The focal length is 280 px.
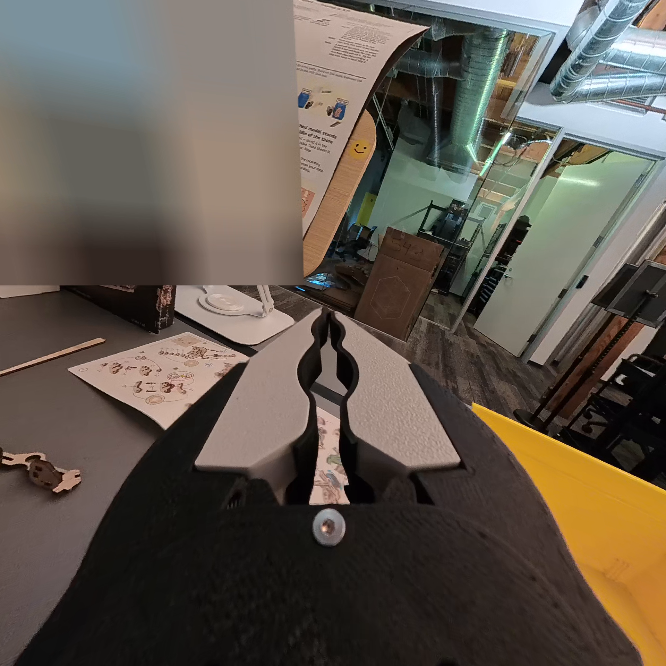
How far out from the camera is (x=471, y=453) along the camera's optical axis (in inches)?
2.63

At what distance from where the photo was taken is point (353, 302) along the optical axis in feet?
9.888

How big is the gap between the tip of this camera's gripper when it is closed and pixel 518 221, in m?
4.334

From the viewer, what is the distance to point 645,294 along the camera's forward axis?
1518 millimetres

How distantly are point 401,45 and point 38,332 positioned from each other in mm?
545

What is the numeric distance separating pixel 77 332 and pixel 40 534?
234mm

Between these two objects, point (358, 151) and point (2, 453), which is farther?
point (358, 151)

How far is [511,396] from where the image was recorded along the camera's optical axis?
2.481 metres

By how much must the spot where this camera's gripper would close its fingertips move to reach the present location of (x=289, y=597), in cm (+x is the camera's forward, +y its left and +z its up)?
(-11.1, 0.5, -5.3)

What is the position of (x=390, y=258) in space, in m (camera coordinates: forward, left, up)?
(2.638, -0.539, 0.699)

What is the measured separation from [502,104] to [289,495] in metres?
5.537

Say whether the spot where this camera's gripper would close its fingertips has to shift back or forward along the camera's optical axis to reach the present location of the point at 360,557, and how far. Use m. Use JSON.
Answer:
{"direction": "back", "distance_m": 0.107}

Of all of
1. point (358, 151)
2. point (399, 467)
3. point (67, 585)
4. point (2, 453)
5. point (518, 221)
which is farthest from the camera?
point (518, 221)

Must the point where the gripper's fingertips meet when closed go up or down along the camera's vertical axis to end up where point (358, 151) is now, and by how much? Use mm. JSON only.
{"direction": "up", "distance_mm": 208}

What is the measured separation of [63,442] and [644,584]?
0.507 meters

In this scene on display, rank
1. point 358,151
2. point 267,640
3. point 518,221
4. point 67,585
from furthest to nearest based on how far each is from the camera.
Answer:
point 518,221 > point 358,151 > point 67,585 > point 267,640

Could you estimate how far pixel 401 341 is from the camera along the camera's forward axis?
281.3 centimetres

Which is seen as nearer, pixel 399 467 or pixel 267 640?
pixel 267 640

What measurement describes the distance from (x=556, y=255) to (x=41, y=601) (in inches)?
174.56

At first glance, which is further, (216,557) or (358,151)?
(358,151)

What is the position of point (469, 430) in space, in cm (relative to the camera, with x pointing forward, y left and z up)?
(7.2, -3.5, -2.5)

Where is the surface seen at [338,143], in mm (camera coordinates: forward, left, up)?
(342, -6, 232)

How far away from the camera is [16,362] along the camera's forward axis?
0.261m

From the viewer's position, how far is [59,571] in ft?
0.503

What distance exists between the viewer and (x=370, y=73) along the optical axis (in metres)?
0.337

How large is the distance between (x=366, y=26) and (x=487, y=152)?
4.680 meters

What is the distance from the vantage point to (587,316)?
3544 millimetres
